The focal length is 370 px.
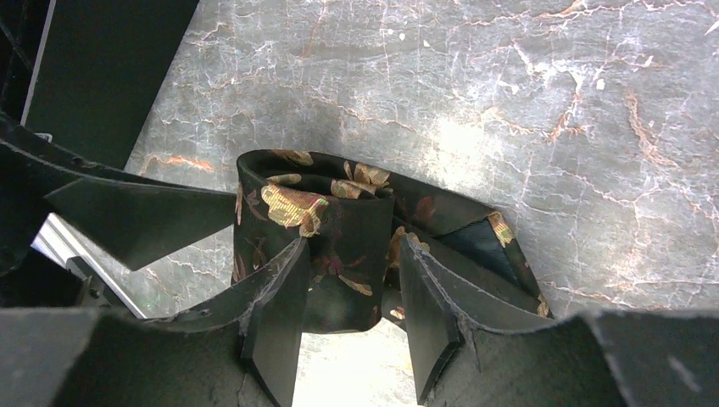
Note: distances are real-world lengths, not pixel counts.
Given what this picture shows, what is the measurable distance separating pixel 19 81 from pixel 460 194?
1.148ft

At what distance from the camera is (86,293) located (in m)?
0.192

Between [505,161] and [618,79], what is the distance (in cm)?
5.1

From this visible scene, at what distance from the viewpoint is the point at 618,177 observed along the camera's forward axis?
0.472ft

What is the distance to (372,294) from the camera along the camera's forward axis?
16.4cm

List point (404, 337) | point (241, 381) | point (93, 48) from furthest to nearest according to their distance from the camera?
point (93, 48)
point (404, 337)
point (241, 381)

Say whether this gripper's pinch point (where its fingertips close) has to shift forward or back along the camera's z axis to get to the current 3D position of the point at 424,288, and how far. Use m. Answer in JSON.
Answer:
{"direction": "back", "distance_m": 0.056}

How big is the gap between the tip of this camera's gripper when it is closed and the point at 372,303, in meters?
0.033

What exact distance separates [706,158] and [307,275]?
5.90 inches

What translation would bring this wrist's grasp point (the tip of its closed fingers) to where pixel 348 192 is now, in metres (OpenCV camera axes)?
(-0.003, -0.023, 0.019)

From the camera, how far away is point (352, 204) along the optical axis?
0.477ft

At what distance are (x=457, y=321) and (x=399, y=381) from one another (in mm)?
159

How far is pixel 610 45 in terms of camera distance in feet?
0.458

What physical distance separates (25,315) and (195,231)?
0.179 metres

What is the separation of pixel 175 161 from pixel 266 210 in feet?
0.565

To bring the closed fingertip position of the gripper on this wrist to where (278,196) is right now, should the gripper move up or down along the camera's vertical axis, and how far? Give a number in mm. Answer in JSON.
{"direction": "up", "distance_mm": 20}

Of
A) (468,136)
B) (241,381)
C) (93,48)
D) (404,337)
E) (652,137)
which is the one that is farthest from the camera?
(93,48)

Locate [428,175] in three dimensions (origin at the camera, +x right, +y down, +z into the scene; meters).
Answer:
(0.035, -0.015, 0.183)

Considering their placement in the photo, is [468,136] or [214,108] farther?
[214,108]

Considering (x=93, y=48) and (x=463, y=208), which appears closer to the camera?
(x=463, y=208)

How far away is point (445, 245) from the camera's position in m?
0.175

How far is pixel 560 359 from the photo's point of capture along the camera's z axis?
36 mm

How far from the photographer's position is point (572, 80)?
0.147m

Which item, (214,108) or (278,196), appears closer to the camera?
(278,196)

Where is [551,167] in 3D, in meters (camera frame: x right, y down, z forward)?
(0.082, -0.016, 0.155)

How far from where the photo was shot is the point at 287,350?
0.096m

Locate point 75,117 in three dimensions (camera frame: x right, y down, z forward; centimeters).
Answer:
(-19.8, -6.1, 25.5)
